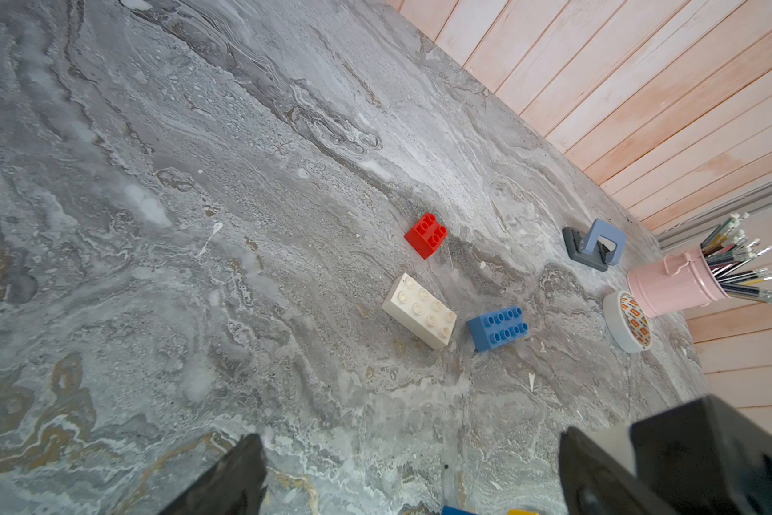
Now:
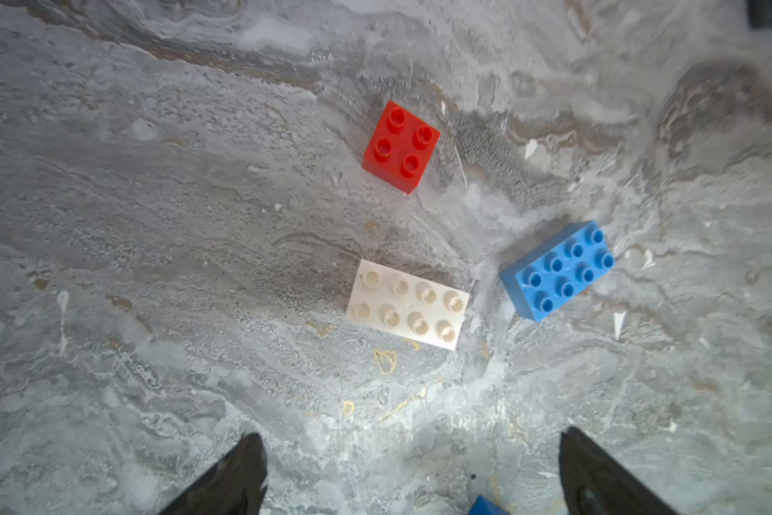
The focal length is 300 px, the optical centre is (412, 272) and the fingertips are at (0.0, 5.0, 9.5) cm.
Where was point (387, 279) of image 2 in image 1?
[418, 289]
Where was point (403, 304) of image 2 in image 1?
[425, 307]
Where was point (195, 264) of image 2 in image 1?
[304, 243]
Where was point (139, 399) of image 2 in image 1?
[233, 308]
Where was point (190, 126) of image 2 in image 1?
[326, 182]
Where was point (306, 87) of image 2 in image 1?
[384, 193]
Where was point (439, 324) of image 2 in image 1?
[442, 328]
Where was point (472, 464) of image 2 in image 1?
[446, 454]
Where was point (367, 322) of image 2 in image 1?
[404, 308]
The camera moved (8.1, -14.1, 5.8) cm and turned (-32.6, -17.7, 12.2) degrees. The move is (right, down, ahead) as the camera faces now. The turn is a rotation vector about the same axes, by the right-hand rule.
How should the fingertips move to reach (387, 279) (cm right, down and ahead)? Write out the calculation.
Same point in image 1: (418, 289)
Lens distortion: small
Without the rotation = (418, 289) rotated by (32.6, 17.7, -12.2) degrees = (508, 84)
Shift in y = 84 - 279 = -195 px
Pixels from centre = 84 - 272 = -188 px
Depth = (focal length * move down - pixels from centre * move ahead) / shift = (300 * (-14.1) - (-188) * 5.8) / (-195) = (-4230 - (-1090.4)) / (-195) = -3139.6 / (-195) = 16.1 cm
Right of the camera = (x - centre x) * depth / focal length = (387 - 412) * 16.1 / 300 = -1.3 cm
Down from the camera = (y - centre y) * depth / focal length = (279 - 272) * 16.1 / 300 = 0.4 cm
Offset = (right, down, depth) - fingertips = (-1.3, 0.4, 16.1) - (0.0, 5.0, 9.5) = (-1.3, -4.6, 6.6) cm
Between the fingers? no
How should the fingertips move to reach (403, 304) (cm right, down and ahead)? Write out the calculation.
Same point in image 1: (425, 307)
Lens distortion: small
Without the rotation = (425, 307) rotated by (32.6, 17.7, -12.2) degrees = (519, 106)
Shift in y = 106 - 304 = -198 px
Pixels from centre = 106 - 272 = -166 px
Depth = (focal length * move down - pixels from centre * move ahead) / shift = (300 * (-14.1) - (-166) * 5.8) / (-198) = (-4230 - (-962.8)) / (-198) = -3267.2 / (-198) = 16.5 cm
Right of the camera = (x - centre x) * depth / focal length = (403 - 412) * 16.5 / 300 = -0.5 cm
Down from the camera = (y - centre y) * depth / focal length = (304 - 272) * 16.5 / 300 = 1.8 cm
Offset = (right, down, depth) - fingertips = (-0.5, 1.8, 16.5) - (0.0, 5.0, 9.5) = (-0.5, -3.2, 7.0) cm
Between the fingers? no
